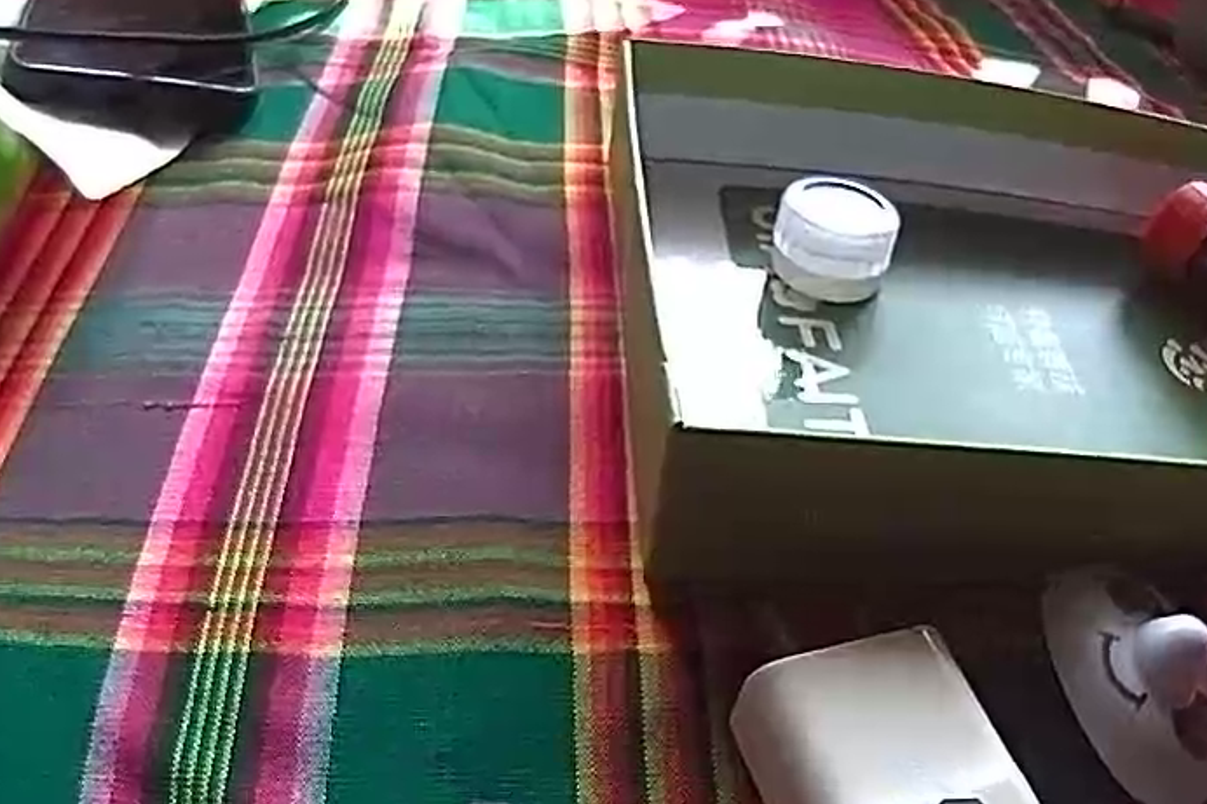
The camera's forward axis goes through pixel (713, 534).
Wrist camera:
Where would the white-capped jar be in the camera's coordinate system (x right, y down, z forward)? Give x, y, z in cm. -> (2.7, -7.0, 23.0)
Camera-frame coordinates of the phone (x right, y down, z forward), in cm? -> (-17.3, -15.8, 26.0)
